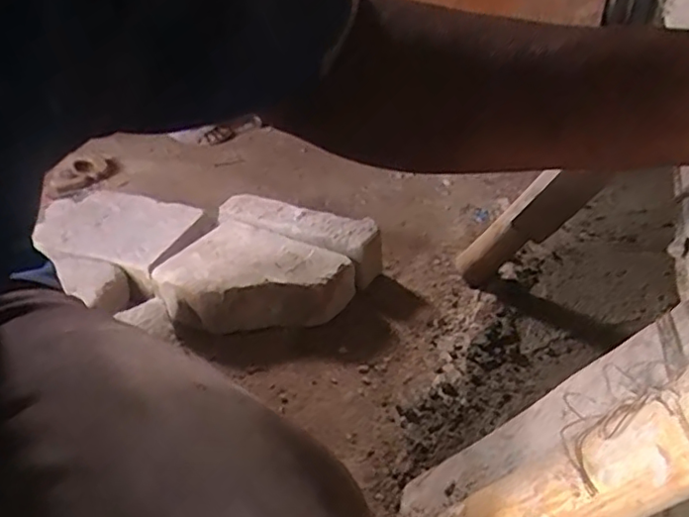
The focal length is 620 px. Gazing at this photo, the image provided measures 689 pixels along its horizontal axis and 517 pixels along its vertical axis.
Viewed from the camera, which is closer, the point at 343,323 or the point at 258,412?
the point at 258,412

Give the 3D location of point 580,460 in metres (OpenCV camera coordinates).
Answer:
(0.109, 0.093, 0.288)

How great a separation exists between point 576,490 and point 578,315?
2.079 feet

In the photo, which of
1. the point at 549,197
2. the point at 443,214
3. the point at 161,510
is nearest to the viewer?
the point at 161,510

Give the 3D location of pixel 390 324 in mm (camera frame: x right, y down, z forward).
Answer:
(67, 96, 916)

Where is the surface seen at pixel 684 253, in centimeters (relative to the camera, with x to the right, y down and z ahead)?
(13.5, -0.2, 24.8)

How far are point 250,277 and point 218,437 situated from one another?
2.117ft

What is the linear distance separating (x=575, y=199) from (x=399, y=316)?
1.135 feet

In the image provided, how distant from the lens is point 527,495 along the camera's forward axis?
11.95 inches

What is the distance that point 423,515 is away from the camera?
0.397m

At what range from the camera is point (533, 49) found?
11.30 inches

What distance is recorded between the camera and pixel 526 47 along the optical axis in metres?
0.290

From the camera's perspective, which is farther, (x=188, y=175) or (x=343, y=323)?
(x=188, y=175)

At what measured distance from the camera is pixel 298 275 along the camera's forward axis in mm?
898

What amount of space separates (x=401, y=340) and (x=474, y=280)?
193 millimetres

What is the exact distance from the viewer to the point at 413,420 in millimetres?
750

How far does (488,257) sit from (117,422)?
755 millimetres

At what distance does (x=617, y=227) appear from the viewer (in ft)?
3.313

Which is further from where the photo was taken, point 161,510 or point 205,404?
point 205,404

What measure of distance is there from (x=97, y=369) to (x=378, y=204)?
40.77 inches

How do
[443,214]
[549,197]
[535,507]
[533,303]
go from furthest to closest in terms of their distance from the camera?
[443,214] → [533,303] → [549,197] → [535,507]

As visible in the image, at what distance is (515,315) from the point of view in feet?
2.985

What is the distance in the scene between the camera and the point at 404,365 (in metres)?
0.843
